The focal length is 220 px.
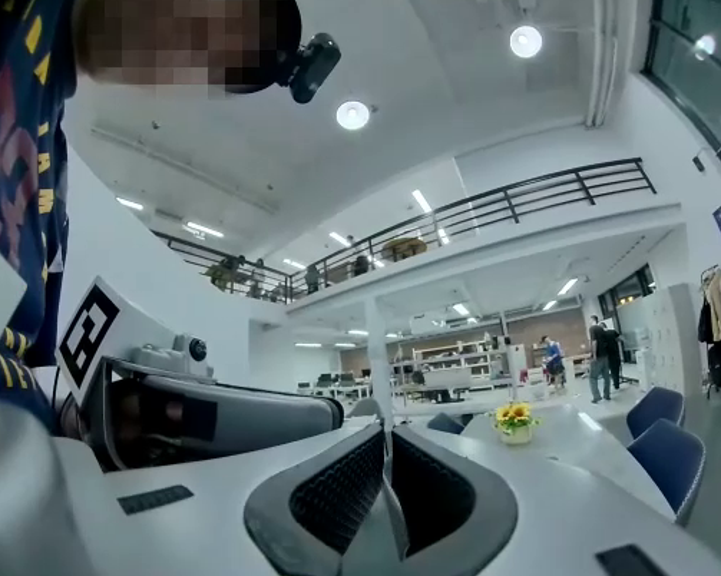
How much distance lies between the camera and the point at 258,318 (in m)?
4.76

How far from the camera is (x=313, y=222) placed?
6251 mm

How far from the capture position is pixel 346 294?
4.28m

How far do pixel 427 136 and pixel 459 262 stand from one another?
2782 mm

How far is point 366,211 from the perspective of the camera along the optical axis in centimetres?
640.6

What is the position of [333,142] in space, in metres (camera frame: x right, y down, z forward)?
(-0.618, -3.092, 4.334)

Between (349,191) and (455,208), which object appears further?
(349,191)

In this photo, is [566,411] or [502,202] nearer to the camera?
[566,411]

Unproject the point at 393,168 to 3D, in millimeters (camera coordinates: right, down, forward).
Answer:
(673, -2656, 4580)

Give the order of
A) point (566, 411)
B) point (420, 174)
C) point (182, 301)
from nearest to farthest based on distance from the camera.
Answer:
point (566, 411)
point (182, 301)
point (420, 174)

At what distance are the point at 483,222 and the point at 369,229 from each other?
14.210 feet

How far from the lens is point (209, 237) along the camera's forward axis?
269.66 inches

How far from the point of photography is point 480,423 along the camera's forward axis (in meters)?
0.98

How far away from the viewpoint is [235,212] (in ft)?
20.06

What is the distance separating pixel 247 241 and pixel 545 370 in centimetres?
960.6

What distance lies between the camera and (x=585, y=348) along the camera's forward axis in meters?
4.85

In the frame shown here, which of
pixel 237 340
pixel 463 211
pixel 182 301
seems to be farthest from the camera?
pixel 463 211

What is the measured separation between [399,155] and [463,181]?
146.3 cm

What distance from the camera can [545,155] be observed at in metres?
2.91

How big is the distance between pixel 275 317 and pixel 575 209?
6.13 metres

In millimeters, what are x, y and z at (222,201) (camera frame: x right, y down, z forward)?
(-3876, -2526, 5667)

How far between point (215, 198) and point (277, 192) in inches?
72.64
